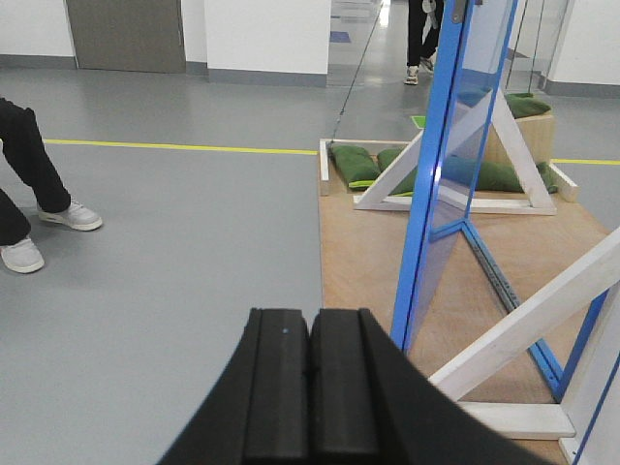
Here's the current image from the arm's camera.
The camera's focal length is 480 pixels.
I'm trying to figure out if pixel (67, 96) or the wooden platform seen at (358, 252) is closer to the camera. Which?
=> wooden platform seen at (358, 252)
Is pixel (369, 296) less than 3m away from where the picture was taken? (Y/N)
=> Y.
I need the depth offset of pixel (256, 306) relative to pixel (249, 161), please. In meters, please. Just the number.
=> -1.06
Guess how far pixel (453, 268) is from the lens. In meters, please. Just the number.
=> 1.75
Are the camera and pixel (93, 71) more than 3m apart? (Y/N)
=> Y.
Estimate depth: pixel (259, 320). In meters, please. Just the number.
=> 0.11
